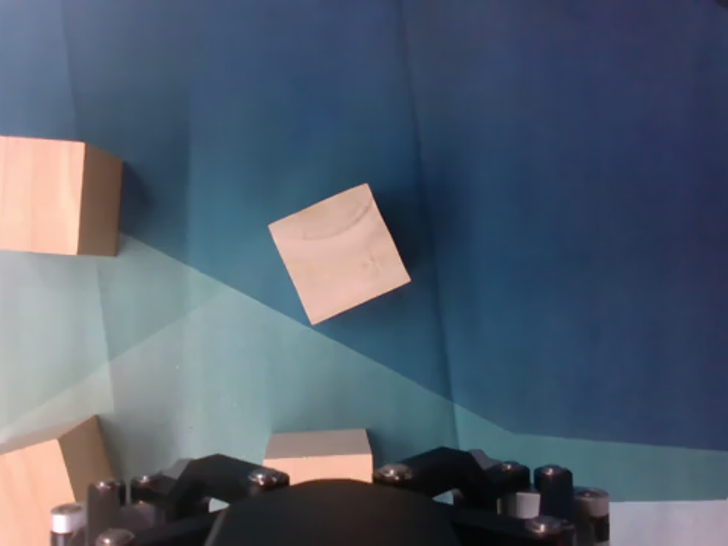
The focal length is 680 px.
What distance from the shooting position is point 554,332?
431 millimetres

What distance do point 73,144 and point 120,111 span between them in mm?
66

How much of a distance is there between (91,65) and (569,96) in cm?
29.5

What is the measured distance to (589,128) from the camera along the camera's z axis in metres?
0.431

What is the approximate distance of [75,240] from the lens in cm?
35.8

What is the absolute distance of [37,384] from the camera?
415 mm

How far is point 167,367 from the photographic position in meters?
0.419

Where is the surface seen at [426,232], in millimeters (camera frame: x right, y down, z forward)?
(39, -25, 427)

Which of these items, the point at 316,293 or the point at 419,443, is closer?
the point at 316,293

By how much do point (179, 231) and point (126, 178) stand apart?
4.6cm

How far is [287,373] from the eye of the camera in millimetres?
423

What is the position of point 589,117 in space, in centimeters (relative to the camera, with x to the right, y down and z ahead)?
(14.0, -9.7, 43.1)

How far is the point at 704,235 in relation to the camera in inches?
17.13

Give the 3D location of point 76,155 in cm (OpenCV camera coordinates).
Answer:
(-15.2, -6.2, 35.8)

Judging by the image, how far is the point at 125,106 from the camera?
41.7 cm

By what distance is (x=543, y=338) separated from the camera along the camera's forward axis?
0.431 metres

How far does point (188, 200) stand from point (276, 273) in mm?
70

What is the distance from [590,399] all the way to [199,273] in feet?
0.836

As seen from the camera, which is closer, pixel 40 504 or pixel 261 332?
pixel 40 504

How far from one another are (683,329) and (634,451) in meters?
0.081

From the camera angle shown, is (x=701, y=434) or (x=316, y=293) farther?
(x=701, y=434)
